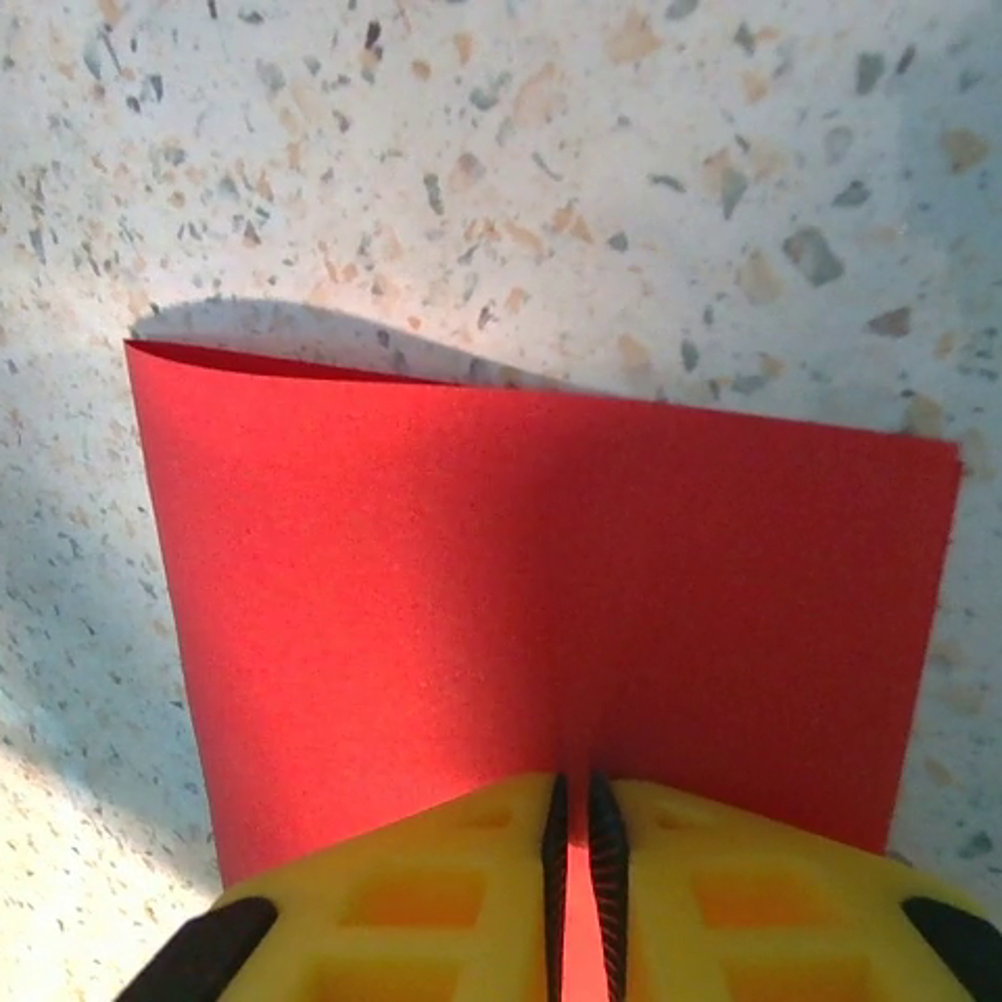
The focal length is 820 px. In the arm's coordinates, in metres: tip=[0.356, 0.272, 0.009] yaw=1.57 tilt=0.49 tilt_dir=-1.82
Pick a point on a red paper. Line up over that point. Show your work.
Red paper: at (447, 589)
Going straight down, the gripper lands at: (585, 812)
Offset right in the image: about -0.015 m
Offset up in the image: about 0.026 m
Image right, in the arm's axes = (cos(yaw), sin(yaw)) = (cos(1.57), sin(1.57)) = (0.001, 1.000)
Image up, in the arm's axes = (-sin(yaw), cos(yaw)) = (-1.000, 0.001)
Move = offset right * image right + offset up * image up = -0.015 * (0.001, 1.000) + 0.026 * (-1.000, 0.001) = (-0.026, -0.015) m
Goal = tip + move = (0.356, 0.272) + (-0.026, -0.015) = (0.330, 0.257) m
Distance to move = sqrt((-0.026)^2 + (-0.015)^2) = 0.030 m
Lined up before the move (within 0.02 m)? 0.030 >= 0.02, so no
